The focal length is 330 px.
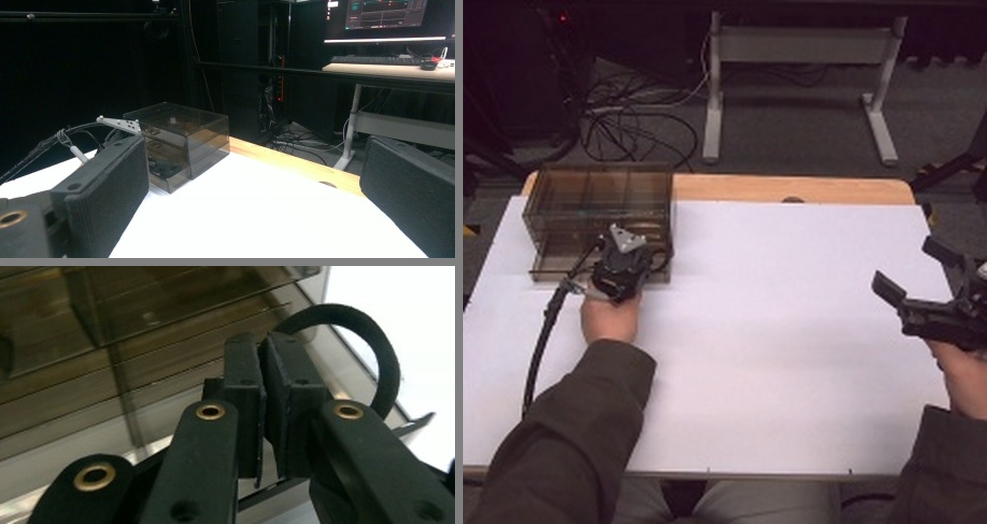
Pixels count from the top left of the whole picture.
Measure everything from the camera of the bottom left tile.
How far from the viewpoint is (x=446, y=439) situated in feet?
0.388

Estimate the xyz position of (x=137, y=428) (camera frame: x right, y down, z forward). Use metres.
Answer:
(-0.034, 0.012, 0.129)

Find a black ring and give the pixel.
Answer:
(360, 349)

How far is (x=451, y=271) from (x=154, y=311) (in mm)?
159

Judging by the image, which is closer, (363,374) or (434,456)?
(434,456)

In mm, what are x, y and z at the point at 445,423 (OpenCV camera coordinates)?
(81, 11, 122)

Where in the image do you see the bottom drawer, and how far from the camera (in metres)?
(165, 400), 0.135 metres

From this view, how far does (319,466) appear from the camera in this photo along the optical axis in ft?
0.234

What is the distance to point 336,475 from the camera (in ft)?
0.210

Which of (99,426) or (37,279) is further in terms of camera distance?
(99,426)

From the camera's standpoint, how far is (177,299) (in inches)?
4.04

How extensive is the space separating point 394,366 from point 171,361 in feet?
0.256

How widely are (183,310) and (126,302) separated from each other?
0.75 inches

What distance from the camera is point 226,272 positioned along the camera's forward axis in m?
0.102

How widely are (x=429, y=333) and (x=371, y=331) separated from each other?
7.2cm

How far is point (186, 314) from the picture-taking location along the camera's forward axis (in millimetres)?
110

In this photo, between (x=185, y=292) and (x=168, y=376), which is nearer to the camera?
(x=185, y=292)

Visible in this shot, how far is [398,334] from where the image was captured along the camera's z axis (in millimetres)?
147

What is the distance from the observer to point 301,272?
11.5 centimetres
